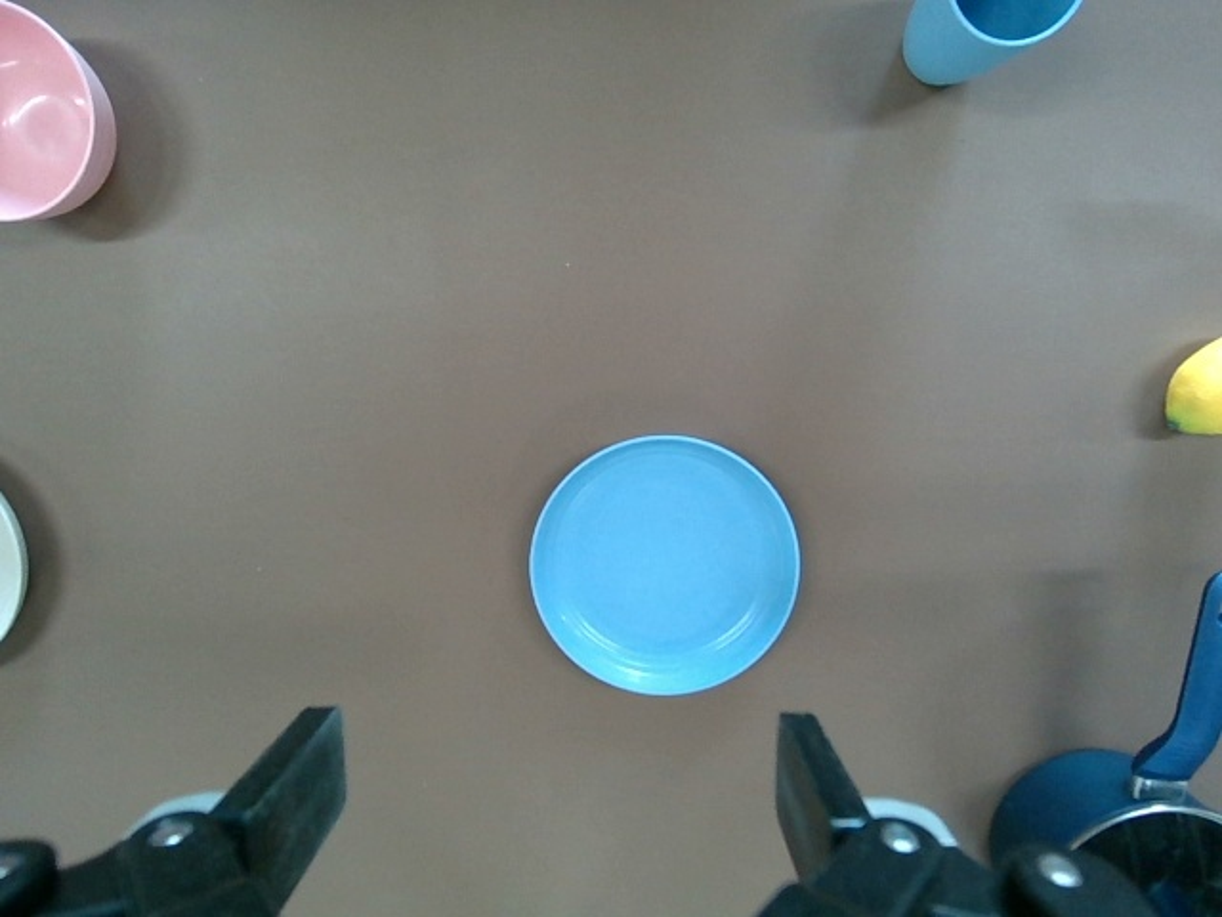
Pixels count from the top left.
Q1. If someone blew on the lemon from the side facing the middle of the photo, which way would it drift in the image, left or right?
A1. right

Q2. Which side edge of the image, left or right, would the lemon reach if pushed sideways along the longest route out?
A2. left

